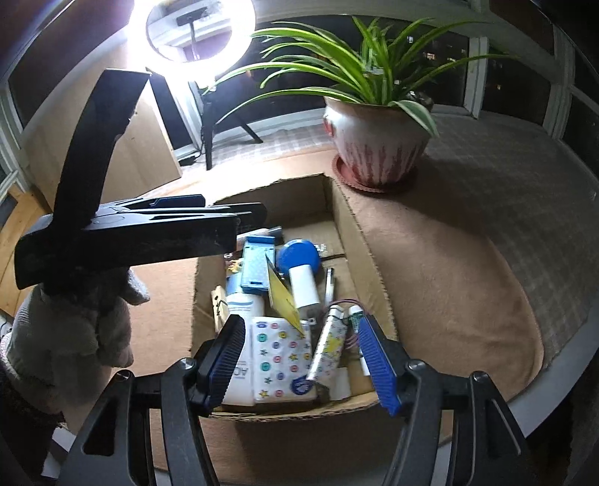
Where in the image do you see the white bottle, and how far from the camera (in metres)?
(303, 284), 0.226 metres

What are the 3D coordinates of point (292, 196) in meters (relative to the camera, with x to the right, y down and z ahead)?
(-0.011, -0.083, 0.301)

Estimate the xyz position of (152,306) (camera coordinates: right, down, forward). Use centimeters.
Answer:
(-21.9, 7.0, 28.6)

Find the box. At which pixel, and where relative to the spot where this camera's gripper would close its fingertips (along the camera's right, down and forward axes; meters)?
[352,224], offset (0.053, -0.072, 0.108)

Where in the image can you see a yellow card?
[283,295]

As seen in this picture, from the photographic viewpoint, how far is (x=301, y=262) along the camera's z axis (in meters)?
0.259

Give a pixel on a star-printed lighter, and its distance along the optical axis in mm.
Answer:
(330, 344), 195 mm

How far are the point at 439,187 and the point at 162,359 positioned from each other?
1.606 feet

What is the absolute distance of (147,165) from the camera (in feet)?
1.469

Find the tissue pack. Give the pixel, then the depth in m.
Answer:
(281,359), 0.180 m

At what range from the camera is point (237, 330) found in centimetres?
10.2

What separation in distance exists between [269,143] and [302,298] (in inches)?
16.91

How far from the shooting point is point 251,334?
0.190 metres

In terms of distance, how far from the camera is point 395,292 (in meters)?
0.245

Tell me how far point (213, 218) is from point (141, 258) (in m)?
0.041

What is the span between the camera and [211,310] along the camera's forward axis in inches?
9.04

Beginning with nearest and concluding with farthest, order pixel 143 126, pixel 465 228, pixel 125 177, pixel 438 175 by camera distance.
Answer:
pixel 465 228 → pixel 438 175 → pixel 143 126 → pixel 125 177

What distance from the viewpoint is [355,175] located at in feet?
1.115

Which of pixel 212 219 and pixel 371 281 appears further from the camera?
pixel 371 281

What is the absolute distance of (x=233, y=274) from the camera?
25.8 cm

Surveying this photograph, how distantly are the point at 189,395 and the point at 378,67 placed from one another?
0.322 metres

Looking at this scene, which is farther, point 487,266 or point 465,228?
point 465,228
